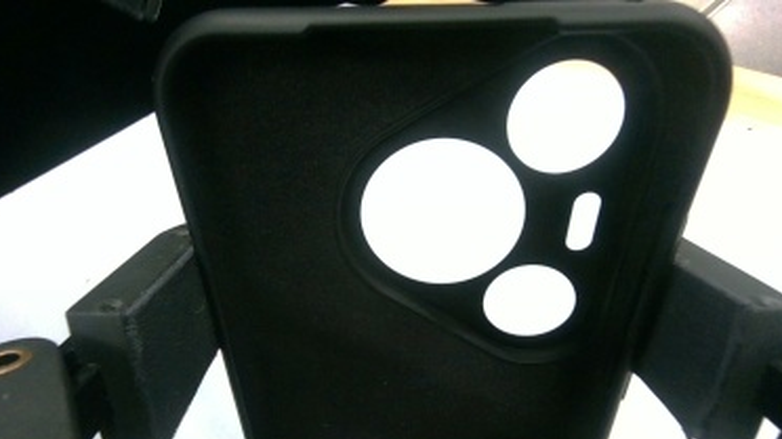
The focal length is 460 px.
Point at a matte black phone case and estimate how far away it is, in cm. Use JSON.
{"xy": [406, 406], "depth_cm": 8.8}
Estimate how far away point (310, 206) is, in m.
0.071
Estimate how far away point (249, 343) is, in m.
0.082
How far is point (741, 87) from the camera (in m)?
0.347
